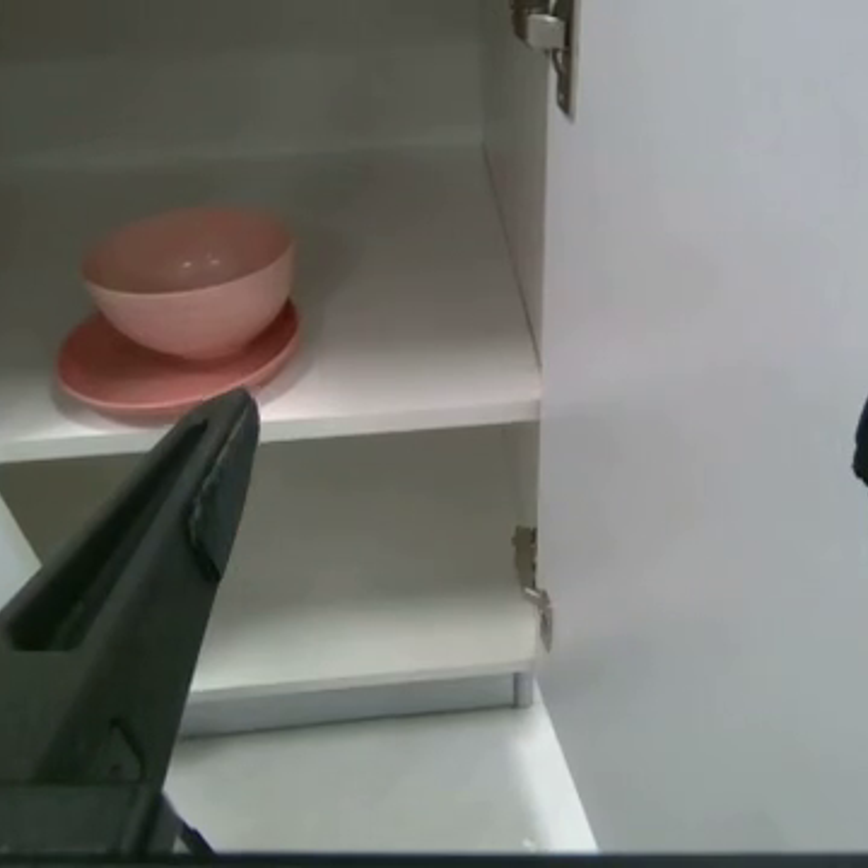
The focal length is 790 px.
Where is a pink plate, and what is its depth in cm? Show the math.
Position in the image: (138, 384)
Opposite edges: (58, 373), (289, 358)
Span in the image = sqrt((289 - 58)^2 + (373 - 358)^2) = 231 px
Actual span ≈ 15.3 cm
Distance from the camera = focal length * actual span / span in the image = 790 * 15.3 / 231 = 52.3 cm
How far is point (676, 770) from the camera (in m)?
0.393
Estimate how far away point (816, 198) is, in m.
0.204
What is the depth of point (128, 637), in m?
0.080
